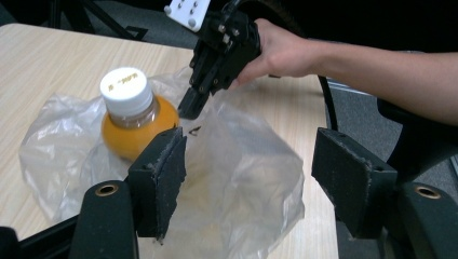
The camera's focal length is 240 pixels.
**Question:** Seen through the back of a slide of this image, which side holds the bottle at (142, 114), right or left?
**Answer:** right

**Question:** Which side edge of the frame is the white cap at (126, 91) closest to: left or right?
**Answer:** left

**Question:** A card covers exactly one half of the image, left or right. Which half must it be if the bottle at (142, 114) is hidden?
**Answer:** left

